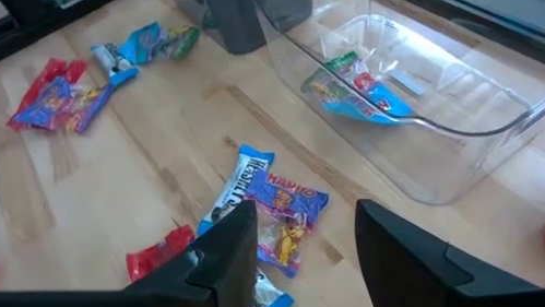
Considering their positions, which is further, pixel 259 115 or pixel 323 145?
pixel 259 115

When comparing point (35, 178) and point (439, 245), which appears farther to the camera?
point (35, 178)

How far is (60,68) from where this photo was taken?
18.21 inches

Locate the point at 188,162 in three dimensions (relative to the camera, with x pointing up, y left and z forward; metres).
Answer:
(-0.008, 0.080, 0.342)

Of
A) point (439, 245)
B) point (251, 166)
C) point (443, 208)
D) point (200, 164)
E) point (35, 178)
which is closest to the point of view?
point (439, 245)

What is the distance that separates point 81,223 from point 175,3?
1.098ft

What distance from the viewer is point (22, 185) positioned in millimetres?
365

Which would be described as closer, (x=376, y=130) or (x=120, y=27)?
(x=376, y=130)

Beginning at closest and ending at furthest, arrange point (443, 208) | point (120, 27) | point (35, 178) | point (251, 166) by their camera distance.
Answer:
point (443, 208)
point (251, 166)
point (35, 178)
point (120, 27)

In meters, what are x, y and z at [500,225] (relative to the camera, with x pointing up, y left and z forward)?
(-0.053, -0.168, 0.255)

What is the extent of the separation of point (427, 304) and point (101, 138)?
0.385 metres

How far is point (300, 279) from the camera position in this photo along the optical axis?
260 mm

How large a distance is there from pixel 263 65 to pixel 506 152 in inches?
9.99

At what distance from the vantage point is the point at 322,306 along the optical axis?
247 mm

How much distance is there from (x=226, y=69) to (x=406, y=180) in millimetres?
235

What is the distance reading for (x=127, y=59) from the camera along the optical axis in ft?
1.460

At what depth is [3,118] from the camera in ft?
1.421

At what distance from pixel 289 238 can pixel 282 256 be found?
1.5 cm

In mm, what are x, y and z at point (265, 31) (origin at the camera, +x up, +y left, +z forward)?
(119, 6, 346)

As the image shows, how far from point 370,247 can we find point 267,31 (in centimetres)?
29.1

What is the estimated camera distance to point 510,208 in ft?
0.856

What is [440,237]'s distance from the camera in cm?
25.9

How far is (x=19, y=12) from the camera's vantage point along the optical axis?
19.88 inches
